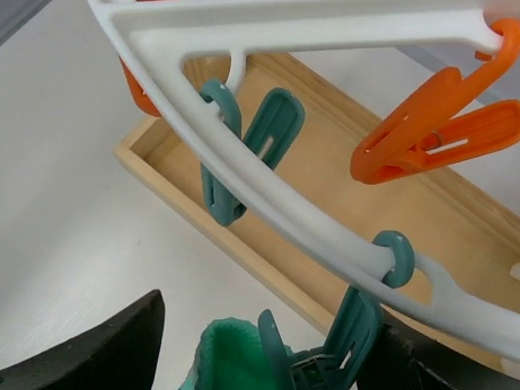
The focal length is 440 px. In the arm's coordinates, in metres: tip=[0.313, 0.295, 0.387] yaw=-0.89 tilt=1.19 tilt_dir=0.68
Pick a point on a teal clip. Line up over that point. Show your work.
Teal clip: pixel (306, 380)
Where the gripper would land: (255, 358)
Offset right in the picture ≈ 0.016 m
Offset up in the picture ≈ -0.027 m
Picture right, in the arm's axes = (cos(yaw), sin(yaw)) = (cos(-0.89), sin(-0.89)) = (0.629, -0.777)
Picture up, in the arm's axes = (-sin(yaw), cos(yaw)) = (0.777, 0.629)
Move = offset right · picture right + offset up · picture up = 0.016 · (0.629, -0.777) + (-0.027) · (0.777, 0.629) = (-0.011, -0.029) m
New position = tip + move = (0.313, 0.295) + (-0.011, -0.029) = (0.302, 0.266) m
Length of the move = √((-0.011)² + (-0.029)²) = 0.031 m
Lined up before moving (within 0.02 m)? 0.031 ≥ 0.02, so no
